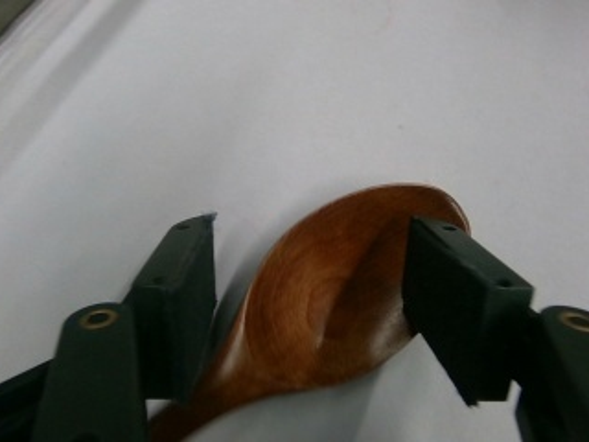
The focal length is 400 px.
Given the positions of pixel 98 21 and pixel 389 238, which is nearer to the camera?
pixel 389 238

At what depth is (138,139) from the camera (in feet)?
0.42

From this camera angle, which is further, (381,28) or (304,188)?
(381,28)

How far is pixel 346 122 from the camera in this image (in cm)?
14.2

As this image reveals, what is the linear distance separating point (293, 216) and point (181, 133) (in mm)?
47

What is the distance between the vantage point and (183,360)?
6.9 centimetres

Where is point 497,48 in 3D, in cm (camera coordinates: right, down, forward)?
(8.3, -7.0, 16.6)

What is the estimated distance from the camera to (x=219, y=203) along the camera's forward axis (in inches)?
4.85

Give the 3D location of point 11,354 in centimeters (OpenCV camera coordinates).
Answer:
(-7.3, 3.5, 9.9)

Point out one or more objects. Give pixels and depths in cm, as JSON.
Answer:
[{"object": "wooden spoon", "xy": [328, 295], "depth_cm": 9.6}]

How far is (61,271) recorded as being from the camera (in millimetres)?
109

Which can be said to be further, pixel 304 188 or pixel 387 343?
pixel 304 188

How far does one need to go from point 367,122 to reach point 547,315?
93mm

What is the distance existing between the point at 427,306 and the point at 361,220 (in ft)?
0.09

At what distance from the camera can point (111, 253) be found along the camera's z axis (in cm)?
11.3

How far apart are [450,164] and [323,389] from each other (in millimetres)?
88

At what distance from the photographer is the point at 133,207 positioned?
0.12 m

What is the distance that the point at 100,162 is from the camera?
0.12 m
